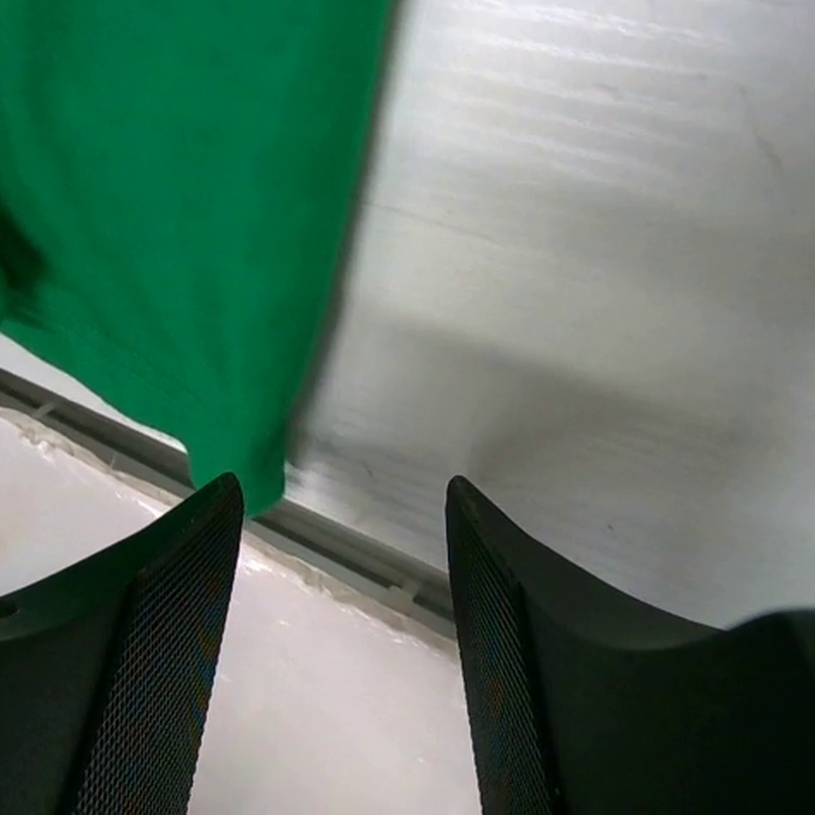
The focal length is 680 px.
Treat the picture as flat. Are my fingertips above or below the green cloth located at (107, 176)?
below

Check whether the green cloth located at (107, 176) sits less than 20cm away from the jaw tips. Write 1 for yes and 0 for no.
1

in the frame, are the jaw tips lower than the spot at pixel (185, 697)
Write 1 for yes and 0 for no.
0

